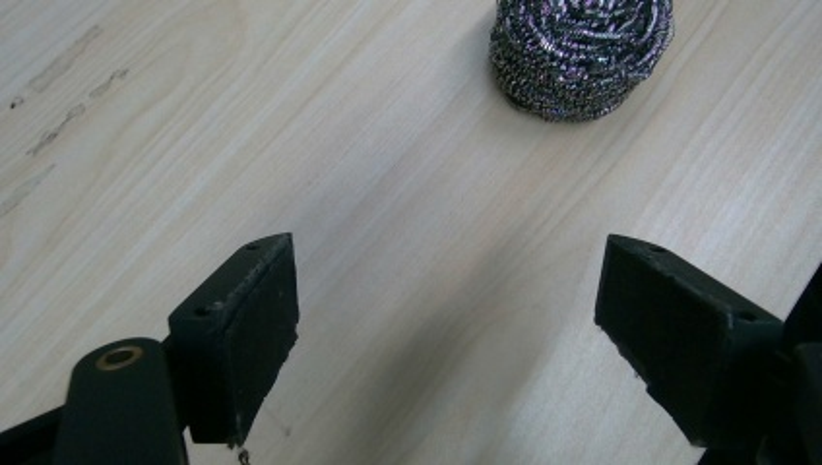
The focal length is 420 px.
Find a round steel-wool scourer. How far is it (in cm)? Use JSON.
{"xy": [578, 49], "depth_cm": 13.3}
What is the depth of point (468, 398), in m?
0.144
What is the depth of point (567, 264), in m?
0.153
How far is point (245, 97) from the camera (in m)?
0.174
